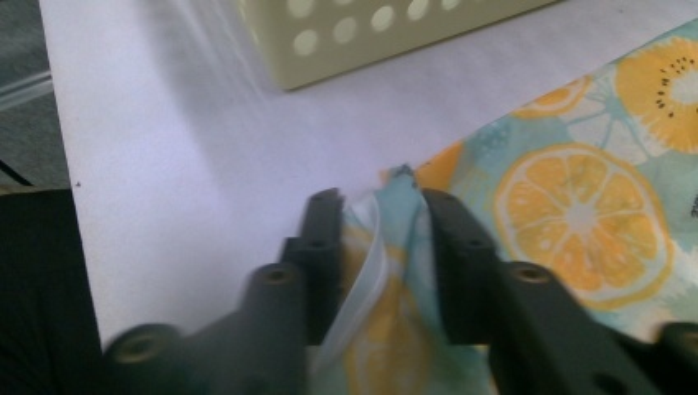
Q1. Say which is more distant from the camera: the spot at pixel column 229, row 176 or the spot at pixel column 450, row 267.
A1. The spot at pixel column 229, row 176.

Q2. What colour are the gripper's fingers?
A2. black

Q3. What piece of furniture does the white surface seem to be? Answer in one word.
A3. table

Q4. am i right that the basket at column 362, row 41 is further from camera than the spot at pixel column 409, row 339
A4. Yes.

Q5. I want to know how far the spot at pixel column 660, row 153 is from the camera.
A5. 122 millimeters.

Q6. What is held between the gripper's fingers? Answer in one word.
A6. cloth

